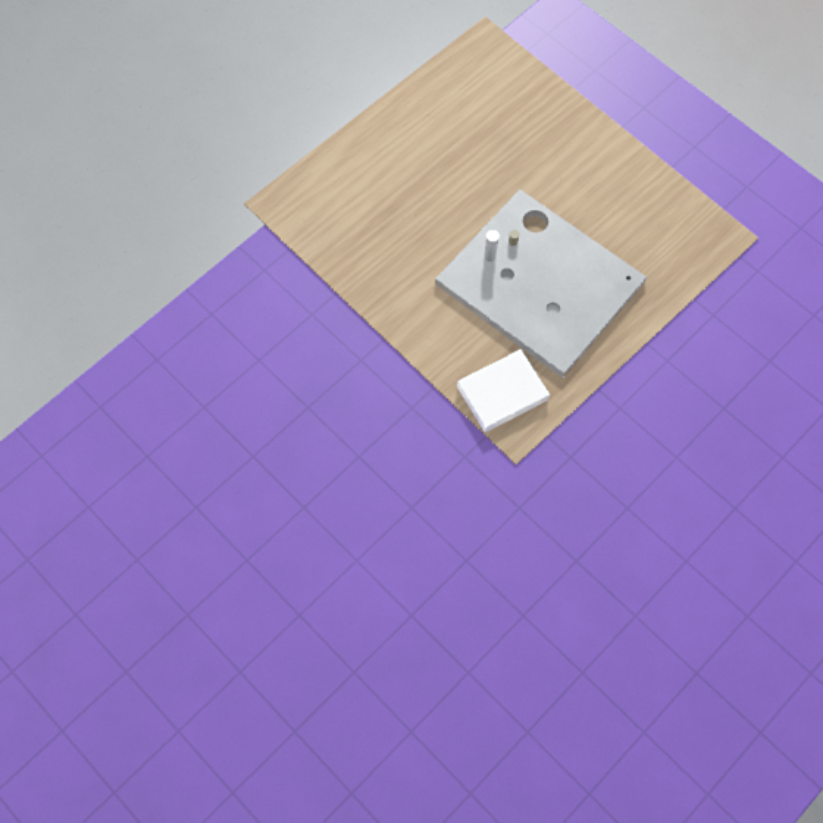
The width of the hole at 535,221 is 2 cm.
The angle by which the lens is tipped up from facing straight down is 22 degrees.
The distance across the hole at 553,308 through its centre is 1 cm.
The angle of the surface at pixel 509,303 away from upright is 90 degrees.
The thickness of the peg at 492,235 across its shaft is 1 cm.
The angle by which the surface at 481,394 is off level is 0 degrees.
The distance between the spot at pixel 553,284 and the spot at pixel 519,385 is 10 cm.
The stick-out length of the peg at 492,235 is 3 cm.
